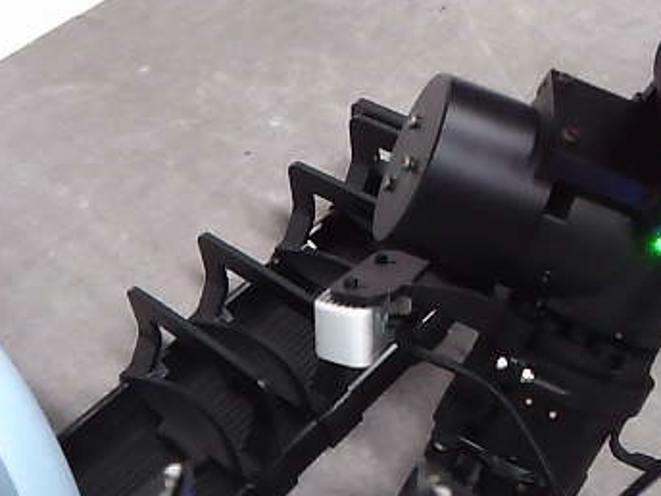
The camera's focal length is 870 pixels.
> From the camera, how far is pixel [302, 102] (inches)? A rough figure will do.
That's 27 inches.
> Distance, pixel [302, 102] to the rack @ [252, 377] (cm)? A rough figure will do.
Roughly 32 centimetres in a straight line.
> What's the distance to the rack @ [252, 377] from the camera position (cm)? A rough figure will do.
Approximately 41 centimetres.
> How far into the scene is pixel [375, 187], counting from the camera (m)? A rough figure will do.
Roughly 0.52 metres.
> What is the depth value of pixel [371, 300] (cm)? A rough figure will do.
29 centimetres from the camera.
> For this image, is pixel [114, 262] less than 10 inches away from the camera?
no
